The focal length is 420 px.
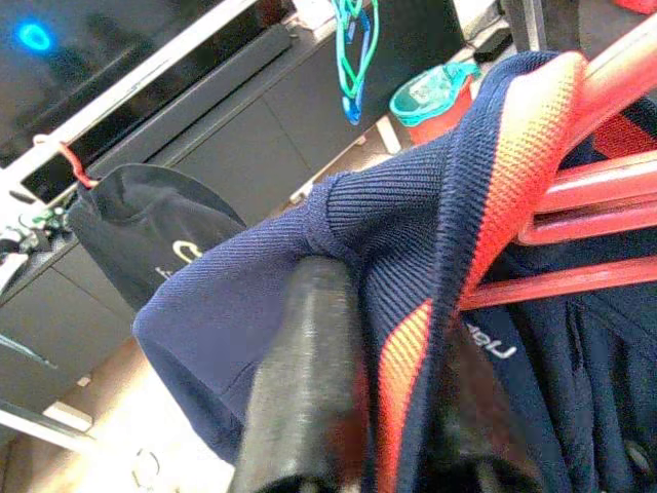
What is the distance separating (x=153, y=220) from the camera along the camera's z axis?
547 mm

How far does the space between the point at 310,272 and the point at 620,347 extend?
12.1cm

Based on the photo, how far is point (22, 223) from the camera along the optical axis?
117.1 cm

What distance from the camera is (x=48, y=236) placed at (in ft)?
3.481

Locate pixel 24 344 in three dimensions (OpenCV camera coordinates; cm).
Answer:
(-77.2, 25.0, 103.4)

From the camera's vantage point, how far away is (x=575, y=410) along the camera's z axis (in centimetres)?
14.8

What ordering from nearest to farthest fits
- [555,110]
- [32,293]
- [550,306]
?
[555,110], [550,306], [32,293]

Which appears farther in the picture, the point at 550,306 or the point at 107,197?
the point at 107,197

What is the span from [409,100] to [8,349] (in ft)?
4.194

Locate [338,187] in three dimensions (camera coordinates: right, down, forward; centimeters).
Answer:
(0.1, -1.1, 8.2)

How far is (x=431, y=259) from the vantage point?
0.066 meters

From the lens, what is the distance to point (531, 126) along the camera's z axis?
60mm

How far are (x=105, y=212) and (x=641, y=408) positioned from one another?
585mm

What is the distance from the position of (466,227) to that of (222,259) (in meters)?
0.068

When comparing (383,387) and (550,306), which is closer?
(383,387)

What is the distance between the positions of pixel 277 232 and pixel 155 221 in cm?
50.6

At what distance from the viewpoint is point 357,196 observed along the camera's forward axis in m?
0.076

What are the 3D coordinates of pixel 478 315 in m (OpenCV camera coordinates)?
(0.044, 0.021, 0.126)

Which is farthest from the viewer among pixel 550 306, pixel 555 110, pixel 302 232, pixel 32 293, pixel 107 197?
pixel 32 293

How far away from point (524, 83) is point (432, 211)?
0.081 feet

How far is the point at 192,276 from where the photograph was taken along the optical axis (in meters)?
0.114

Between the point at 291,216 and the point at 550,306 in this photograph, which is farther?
the point at 550,306

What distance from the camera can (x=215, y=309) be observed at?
4.60 inches
